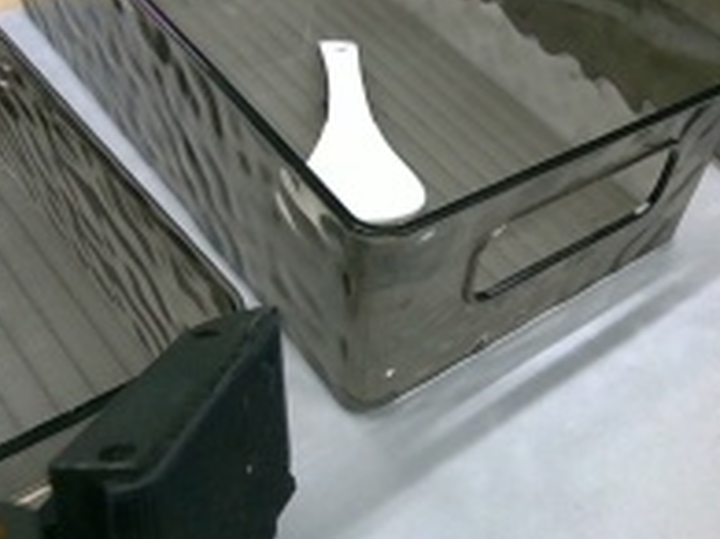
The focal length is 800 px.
what is distance of the point at (566, 46) to the camera
Give it in m. Reply in plain English. Answer: Along the camera's viewing axis, the point at (566, 46) is 0.311 m out.
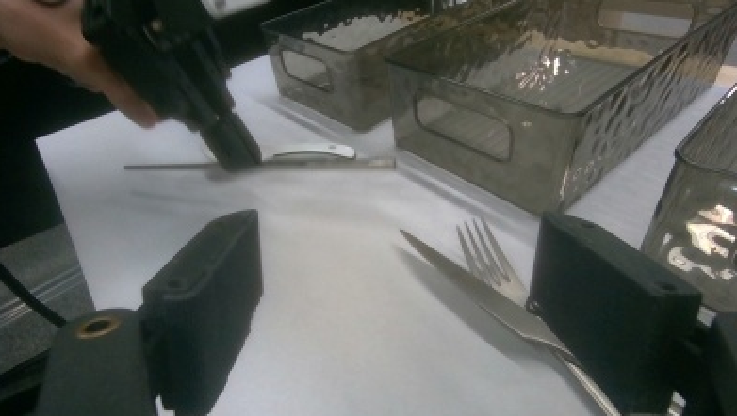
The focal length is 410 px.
what is distance of the point at (138, 272) to the camera
Give it in m. Reply in plain English. Answer: Along the camera's viewing axis, the point at (138, 272) is 0.273 m out.
